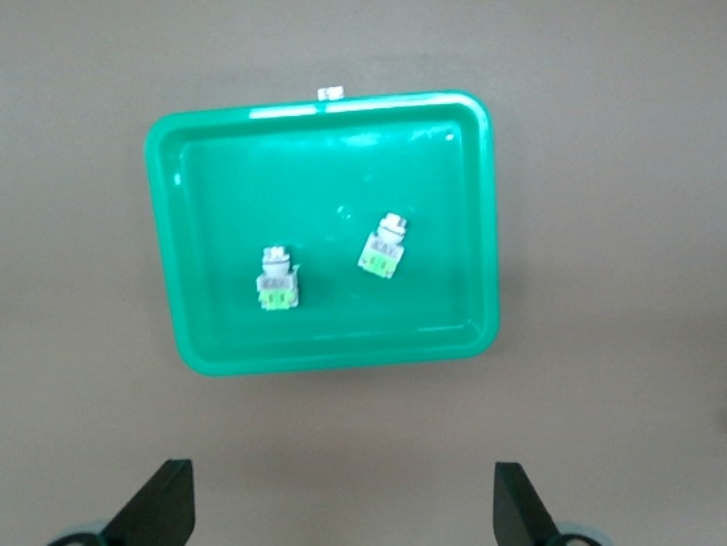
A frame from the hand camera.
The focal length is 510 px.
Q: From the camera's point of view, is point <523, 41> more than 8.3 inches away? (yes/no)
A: yes
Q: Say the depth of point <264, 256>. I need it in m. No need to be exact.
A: 0.52 metres
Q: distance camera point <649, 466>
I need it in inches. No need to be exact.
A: 23 inches
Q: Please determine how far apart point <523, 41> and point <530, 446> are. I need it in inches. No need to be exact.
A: 17 inches
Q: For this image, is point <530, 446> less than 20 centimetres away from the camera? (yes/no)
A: no
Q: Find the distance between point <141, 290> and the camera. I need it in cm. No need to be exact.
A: 55 centimetres
